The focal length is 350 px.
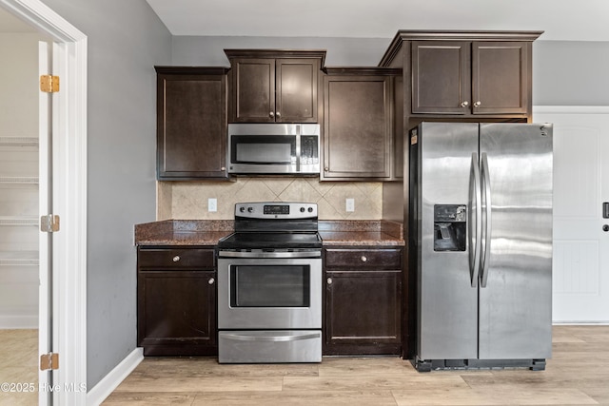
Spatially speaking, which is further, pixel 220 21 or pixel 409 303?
pixel 220 21

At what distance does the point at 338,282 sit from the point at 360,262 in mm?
220

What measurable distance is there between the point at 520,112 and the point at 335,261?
180 centimetres

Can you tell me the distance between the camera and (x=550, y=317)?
247cm

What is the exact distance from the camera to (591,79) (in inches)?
135

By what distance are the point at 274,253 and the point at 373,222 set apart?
3.81ft

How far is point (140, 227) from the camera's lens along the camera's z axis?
266 centimetres

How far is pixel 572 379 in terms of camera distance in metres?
2.38

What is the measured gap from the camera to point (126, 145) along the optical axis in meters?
2.45

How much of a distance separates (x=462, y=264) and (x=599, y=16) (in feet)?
8.22

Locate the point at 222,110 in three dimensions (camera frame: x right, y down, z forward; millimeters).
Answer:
(-688, -771, 2963)

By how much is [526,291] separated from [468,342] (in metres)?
0.54

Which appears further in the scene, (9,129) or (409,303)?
(9,129)

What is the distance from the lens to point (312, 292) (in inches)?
102

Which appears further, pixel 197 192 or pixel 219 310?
pixel 197 192

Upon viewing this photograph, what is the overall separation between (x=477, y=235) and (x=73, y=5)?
2746mm

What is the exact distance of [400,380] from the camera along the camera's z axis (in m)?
2.36

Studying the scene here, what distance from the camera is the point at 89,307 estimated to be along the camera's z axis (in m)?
2.00

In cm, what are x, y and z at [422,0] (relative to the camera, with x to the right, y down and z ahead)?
(92, -157, 275)

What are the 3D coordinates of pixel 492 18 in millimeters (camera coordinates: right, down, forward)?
(1617, -1588, 3051)

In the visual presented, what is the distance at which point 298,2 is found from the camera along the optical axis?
2771 millimetres
